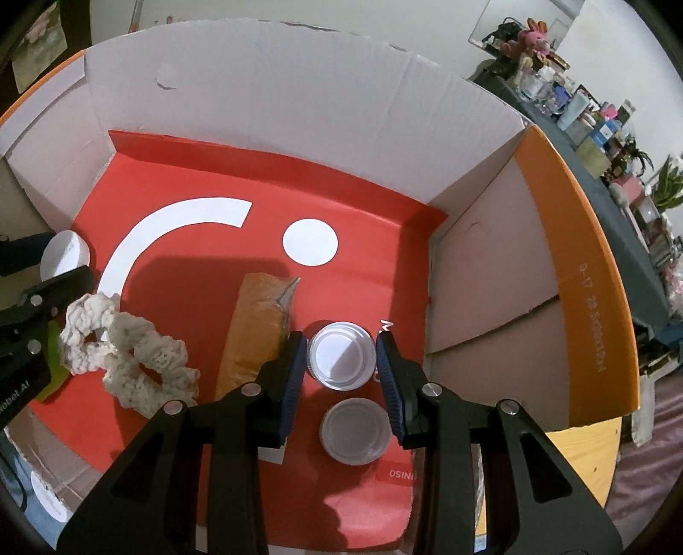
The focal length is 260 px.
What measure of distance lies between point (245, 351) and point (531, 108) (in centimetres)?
78.5

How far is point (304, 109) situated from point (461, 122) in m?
0.075

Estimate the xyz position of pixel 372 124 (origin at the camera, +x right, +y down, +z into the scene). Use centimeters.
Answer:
(1.6, -7.0, 11.0)

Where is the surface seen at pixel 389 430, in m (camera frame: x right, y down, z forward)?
(0.023, 0.072, 0.102)

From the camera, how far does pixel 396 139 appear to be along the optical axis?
11.4 cm

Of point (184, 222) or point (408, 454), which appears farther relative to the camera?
point (184, 222)

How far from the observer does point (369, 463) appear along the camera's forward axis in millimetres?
100

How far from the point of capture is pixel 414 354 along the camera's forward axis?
135 millimetres

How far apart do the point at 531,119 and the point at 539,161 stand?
0.522 metres

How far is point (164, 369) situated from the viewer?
0.279 ft

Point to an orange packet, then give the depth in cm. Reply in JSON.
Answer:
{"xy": [252, 337], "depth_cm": 10.9}

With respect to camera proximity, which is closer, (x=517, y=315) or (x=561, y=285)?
(x=561, y=285)

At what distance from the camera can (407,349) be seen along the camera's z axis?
13.5 cm

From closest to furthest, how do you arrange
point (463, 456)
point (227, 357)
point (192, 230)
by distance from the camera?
point (463, 456) → point (227, 357) → point (192, 230)

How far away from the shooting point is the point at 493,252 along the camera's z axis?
11.0 centimetres

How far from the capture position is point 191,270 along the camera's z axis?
12.7cm

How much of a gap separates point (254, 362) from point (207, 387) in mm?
29

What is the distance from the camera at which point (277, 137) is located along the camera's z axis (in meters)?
0.127

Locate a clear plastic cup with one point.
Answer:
(341, 356)

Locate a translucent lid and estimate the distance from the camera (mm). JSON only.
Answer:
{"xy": [356, 431], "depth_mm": 101}
